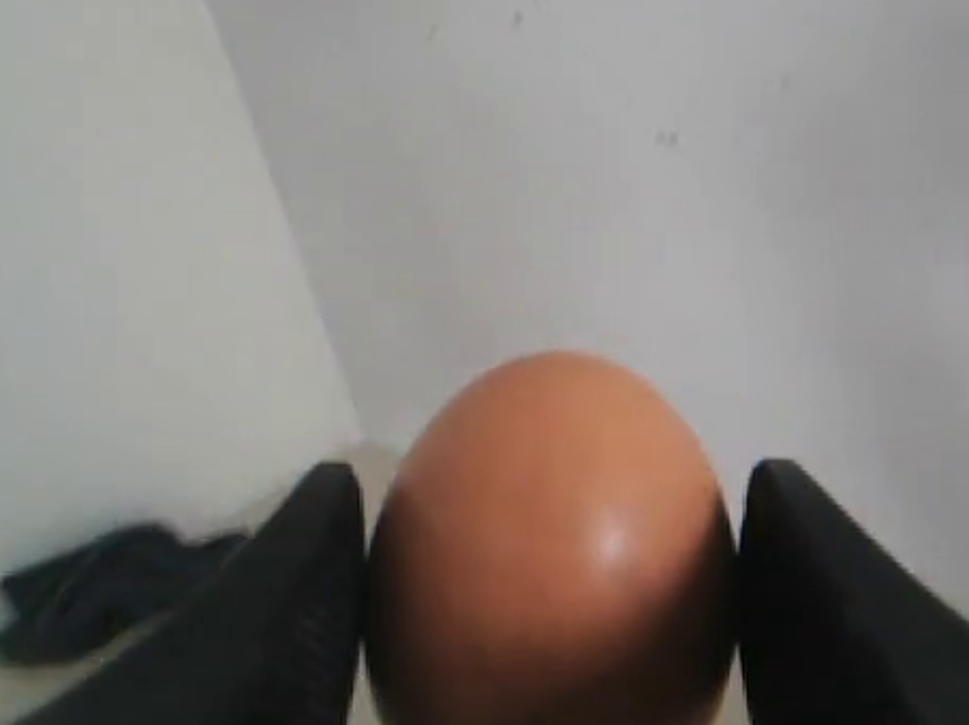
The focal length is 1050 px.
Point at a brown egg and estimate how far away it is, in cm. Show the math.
Position in the image: (550, 631)
Edge pixels: (371, 582), (728, 582)
Apparent span = 728 - 371 = 357 px
True span ≈ 3.7 cm
Distance = focal length × true span / apparent span = 1050 × 3.7 / 357 = 10.9 cm
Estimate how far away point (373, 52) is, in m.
0.815
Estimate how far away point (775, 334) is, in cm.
63.7
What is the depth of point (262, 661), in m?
0.084
